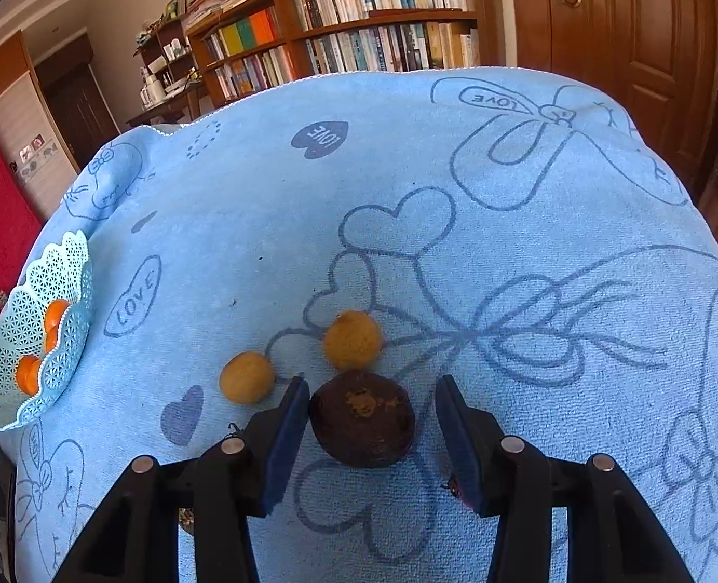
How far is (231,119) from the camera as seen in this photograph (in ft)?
1.249

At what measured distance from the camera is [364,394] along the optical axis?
0.384 feet

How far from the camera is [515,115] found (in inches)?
9.73

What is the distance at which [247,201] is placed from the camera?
0.255 metres

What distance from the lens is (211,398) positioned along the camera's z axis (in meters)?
0.155

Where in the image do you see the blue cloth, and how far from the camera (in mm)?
(531, 193), 189 mm

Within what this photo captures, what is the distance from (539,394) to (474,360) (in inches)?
1.38

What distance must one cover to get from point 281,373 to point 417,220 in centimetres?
12.1

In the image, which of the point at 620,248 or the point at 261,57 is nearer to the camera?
the point at 620,248

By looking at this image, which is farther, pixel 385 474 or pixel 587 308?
pixel 587 308

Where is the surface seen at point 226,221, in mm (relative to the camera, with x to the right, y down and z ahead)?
(-110, -58, 244)

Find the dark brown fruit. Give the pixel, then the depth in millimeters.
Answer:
(363,418), 111 millimeters

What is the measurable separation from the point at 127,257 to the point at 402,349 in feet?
0.920

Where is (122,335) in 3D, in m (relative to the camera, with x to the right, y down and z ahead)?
(-0.187, 0.033, 0.199)

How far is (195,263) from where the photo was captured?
0.223 meters

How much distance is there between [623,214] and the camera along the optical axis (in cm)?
16.3

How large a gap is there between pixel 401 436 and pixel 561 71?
124.4cm

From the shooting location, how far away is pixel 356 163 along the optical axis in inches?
9.92

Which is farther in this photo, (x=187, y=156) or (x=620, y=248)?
(x=187, y=156)
